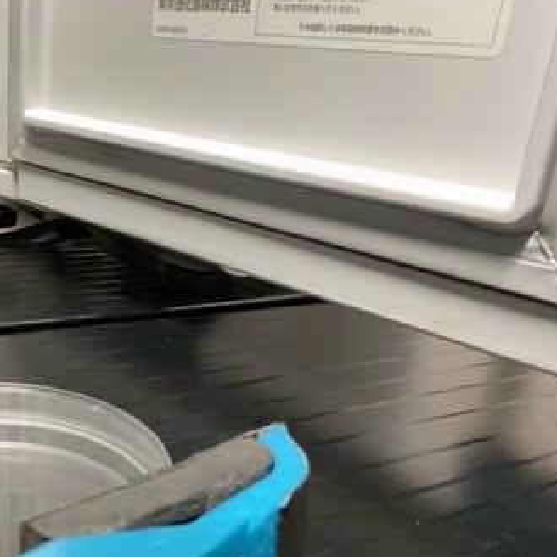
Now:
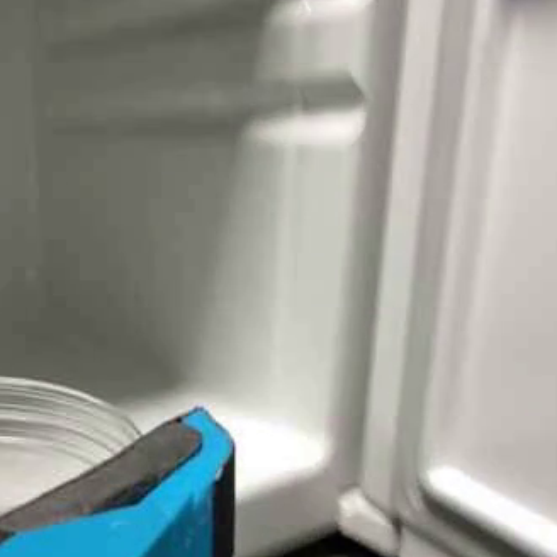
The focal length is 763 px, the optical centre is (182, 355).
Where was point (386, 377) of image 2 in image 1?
[1, 49]
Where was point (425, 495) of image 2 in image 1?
[28, 128]
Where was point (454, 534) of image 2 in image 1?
[46, 154]
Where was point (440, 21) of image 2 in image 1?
out of view
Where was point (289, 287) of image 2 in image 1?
out of view
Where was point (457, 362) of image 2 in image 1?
[41, 21]
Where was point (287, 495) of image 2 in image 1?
out of view
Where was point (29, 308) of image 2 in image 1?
out of view
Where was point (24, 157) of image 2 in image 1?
out of view
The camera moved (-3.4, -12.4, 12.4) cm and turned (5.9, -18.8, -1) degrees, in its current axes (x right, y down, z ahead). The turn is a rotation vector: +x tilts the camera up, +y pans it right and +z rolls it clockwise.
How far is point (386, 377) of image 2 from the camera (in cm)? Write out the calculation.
Same point in image 1: (1, 49)
Lens distortion: small
With the camera's turn undone = (1, 49) rotated by (-5.9, 18.8, 1) degrees = (261, 142)
Disparity in y = 142 - 377 = -235 px
Pixels from centre = 142 - 355 = -213 px
Depth = (focal length * move down - pixels from centre * move ahead) / disparity = (763 * (-12.4) - (-213) * 12.4) / (-235) = (-9461.2 - (-2641.2)) / (-235) = -6820 / (-235) = 29.0 cm
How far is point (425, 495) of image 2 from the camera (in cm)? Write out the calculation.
Same point in image 1: (28, 128)
Lens distortion: small
With the camera's turn undone = (28, 128) rotated by (-5.9, 18.8, 1) degrees = (285, 213)
Disparity in y = 213 - 495 = -282 px
Pixels from centre = 213 - 355 = -142 px
Depth = (focal length * move down - pixels from centre * move ahead) / disparity = (763 * (-12.4) - (-142) * 12.4) / (-282) = (-9461.2 - (-1760.8)) / (-282) = -7700.4 / (-282) = 27.3 cm
